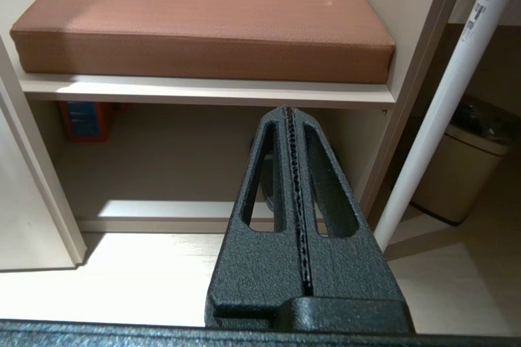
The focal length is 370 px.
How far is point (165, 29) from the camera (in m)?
0.648
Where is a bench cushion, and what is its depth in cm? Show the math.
Location: (150, 16)
Opposite edges: (25, 12), (381, 23)
Size in the image = √((381 - 25)² + (23 - 12)²) = 356 px
True size ≈ 66.8 cm
Distance = focal length × true size / size in the image = 370 × 66.8 / 356 = 69.4 cm
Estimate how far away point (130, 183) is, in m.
0.973
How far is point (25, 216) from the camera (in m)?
0.718
